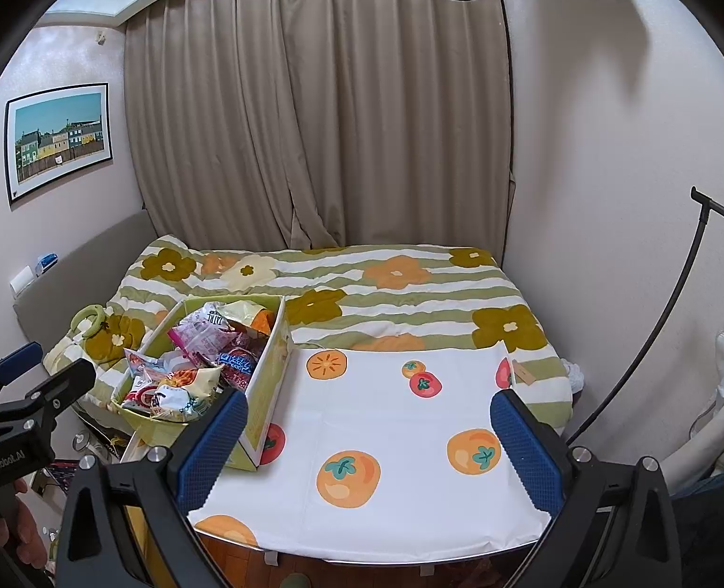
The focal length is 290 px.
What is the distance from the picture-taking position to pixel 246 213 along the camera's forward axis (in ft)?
4.564

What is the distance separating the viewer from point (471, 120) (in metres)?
1.139

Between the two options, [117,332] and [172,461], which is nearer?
[172,461]

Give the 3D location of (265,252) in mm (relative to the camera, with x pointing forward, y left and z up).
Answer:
(1380, 476, 210)

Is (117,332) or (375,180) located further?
(375,180)

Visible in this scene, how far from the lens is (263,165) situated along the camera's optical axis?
1.246 metres

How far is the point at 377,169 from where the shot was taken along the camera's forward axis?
1321 millimetres

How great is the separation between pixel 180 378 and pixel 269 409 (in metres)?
0.141

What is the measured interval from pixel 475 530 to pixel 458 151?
1.471 meters

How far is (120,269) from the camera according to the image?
1.031m

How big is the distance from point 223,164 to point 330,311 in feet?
3.363

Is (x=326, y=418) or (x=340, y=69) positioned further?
(x=340, y=69)

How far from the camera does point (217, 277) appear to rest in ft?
3.838

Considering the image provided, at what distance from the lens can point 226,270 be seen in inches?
47.70

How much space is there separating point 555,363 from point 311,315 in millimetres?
762

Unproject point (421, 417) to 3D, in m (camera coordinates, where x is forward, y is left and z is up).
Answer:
(0.408, -0.091, -0.188)

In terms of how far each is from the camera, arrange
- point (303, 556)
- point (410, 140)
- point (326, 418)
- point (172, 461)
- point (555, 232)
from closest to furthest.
point (172, 461)
point (303, 556)
point (326, 418)
point (555, 232)
point (410, 140)

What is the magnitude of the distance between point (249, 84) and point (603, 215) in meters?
1.550

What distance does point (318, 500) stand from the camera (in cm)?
30.2

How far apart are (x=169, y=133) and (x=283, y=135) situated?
700 mm

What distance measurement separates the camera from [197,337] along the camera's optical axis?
0.387m

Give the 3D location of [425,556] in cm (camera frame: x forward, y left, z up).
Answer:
(22.1, -7.1, -29.6)

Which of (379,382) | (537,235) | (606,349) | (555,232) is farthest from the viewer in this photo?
(537,235)
